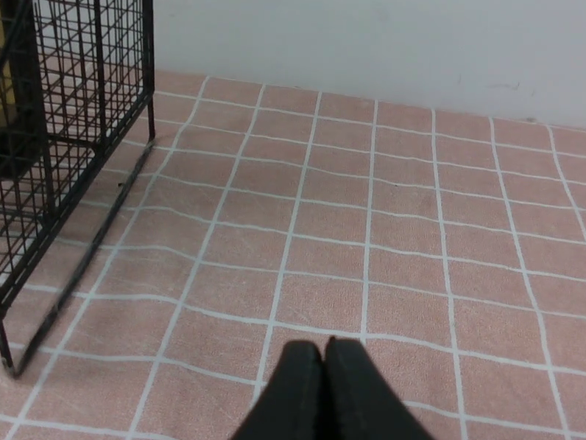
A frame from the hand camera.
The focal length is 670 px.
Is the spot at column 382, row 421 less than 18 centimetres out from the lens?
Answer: yes
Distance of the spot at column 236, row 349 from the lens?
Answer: approximately 0.346 metres
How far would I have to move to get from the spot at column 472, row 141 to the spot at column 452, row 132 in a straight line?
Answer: approximately 0.019 metres
